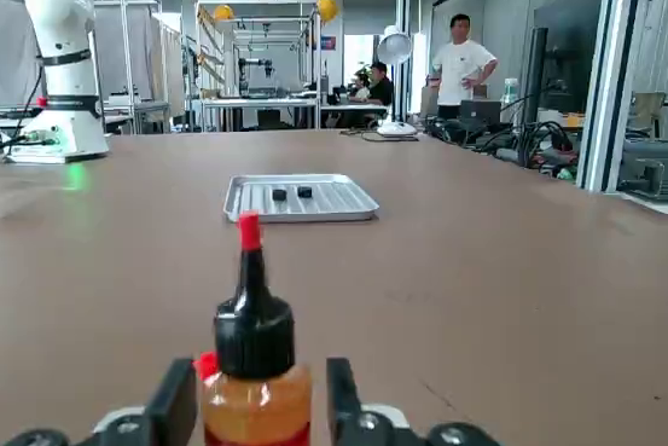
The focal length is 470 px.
Quick one: fingertip distance to the bottle at (256, 393)?
~35 mm.

